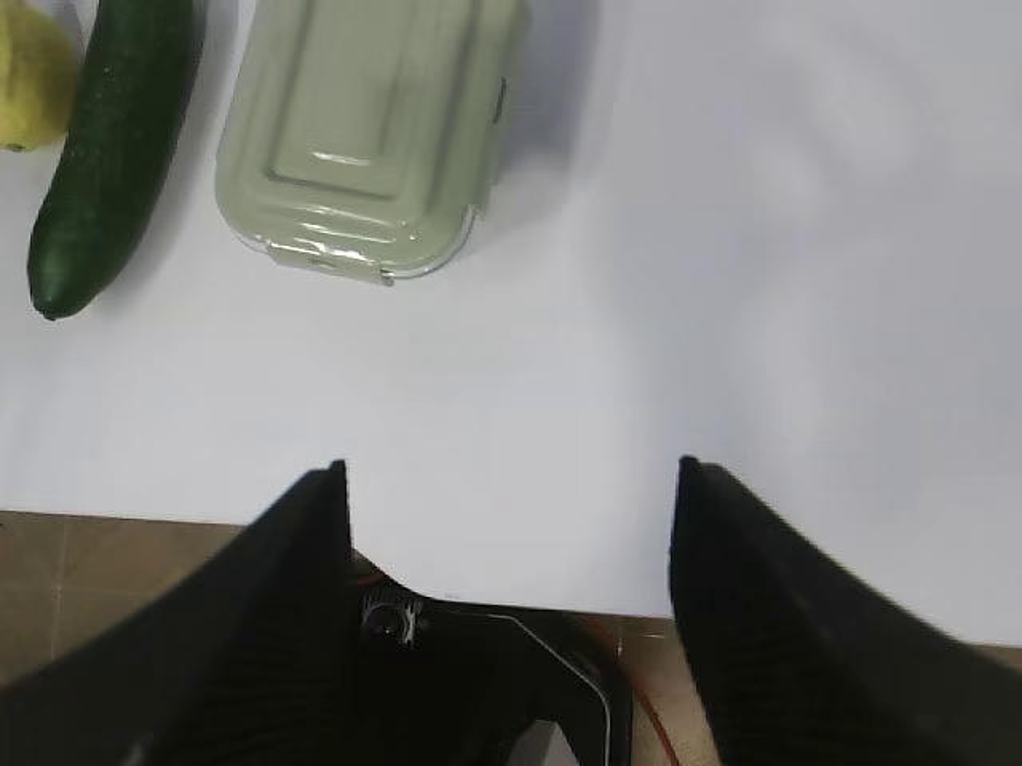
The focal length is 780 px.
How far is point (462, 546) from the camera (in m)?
0.324
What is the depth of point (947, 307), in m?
0.305
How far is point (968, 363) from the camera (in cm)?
30.1
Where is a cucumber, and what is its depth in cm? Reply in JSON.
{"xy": [112, 152], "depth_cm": 33.1}
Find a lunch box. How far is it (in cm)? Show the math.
Pixel: (376, 134)
Opposite edges: (233, 93), (495, 152)
Span in pixels = √((495 − 233)² + (152 − 93)²) = 269 px
Physical span ≈ 10.2 cm
Depth = focal length × physical span ÷ span in pixels = 780 × 10.2 ÷ 269 = 29.6 cm
